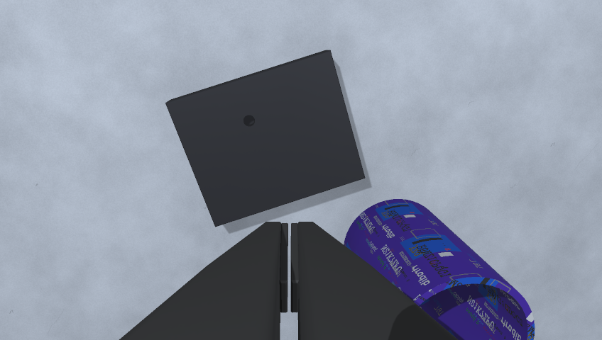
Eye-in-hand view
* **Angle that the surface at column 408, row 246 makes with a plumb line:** 0 degrees
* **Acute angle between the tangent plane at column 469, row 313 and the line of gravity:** 0 degrees
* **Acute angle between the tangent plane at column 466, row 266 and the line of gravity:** 0 degrees
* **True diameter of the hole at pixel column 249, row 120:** 0.008 m
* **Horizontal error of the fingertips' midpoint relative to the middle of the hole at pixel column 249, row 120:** 0.015 m
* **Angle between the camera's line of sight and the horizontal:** 73 degrees
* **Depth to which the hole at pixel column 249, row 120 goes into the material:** 0.008 m
